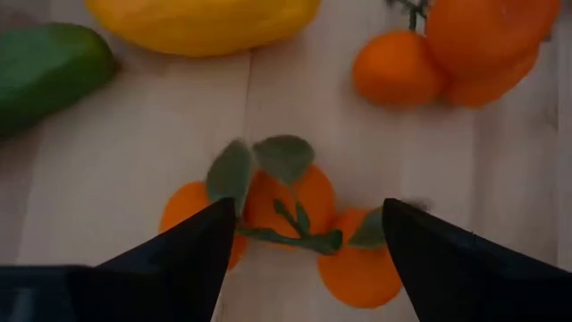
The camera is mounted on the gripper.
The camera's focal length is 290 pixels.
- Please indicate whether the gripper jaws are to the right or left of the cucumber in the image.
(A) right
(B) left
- (A) right
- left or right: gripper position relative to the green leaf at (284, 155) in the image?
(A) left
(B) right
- (B) right
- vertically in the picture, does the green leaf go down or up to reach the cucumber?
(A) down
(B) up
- (B) up
